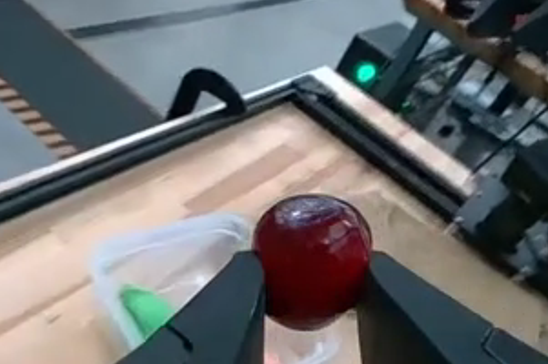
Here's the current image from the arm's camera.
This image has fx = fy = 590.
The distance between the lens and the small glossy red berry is 4 inches.
